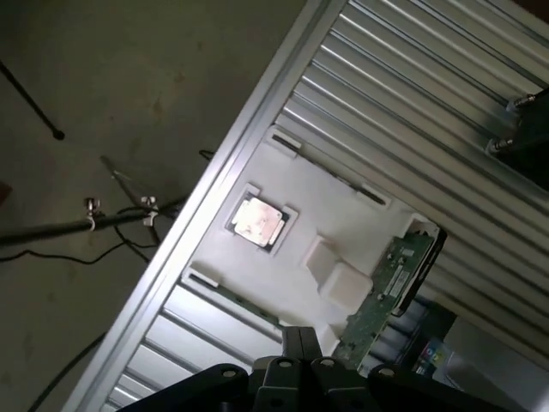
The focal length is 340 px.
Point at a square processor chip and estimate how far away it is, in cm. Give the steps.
Position in the image: (258, 222)
Edges: (236, 210), (280, 234)
Span in the image = sqrt((280 - 236)^2 + (234 - 210)^2) = 50 px
True span: about 5.2 cm
Distance = focal length * true span / span in the image = 340 * 5.2 / 50 = 35.4 cm
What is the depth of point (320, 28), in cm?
36.8
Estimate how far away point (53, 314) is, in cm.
122.5
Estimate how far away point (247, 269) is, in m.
0.367
